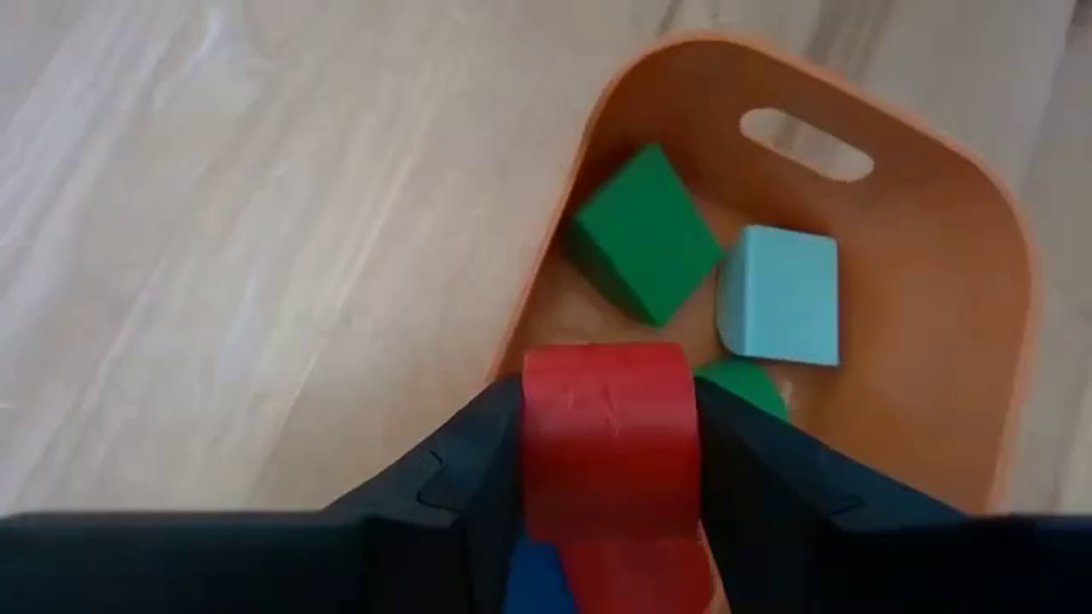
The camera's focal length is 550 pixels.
In this wrist-camera image, is the red block at (x=609, y=439) closer to the camera than the light blue block at (x=780, y=294) or farther from it?
A. closer
B. farther
A. closer
Is the light blue block at (x=780, y=294) more than 6 centimeters in width?
A. No
B. Yes
A. No
Measured against the red block at (x=609, y=439), does the light blue block at (x=780, y=294) sit left or right in the frame?
A. left
B. right
B. right
Where is the light blue block at (x=780, y=294) vertically in the frame compared to the red block at (x=609, y=439), up or down?
A. down
B. up
B. up
